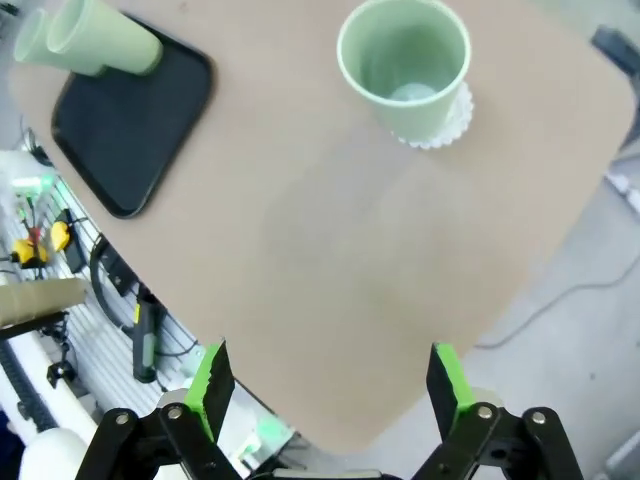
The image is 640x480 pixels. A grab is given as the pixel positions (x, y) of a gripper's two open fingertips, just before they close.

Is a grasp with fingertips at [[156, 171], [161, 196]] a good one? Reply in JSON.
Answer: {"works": true}

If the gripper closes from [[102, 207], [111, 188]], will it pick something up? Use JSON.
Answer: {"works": true}

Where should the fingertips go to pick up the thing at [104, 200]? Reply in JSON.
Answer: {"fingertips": [[160, 150], [172, 181]]}

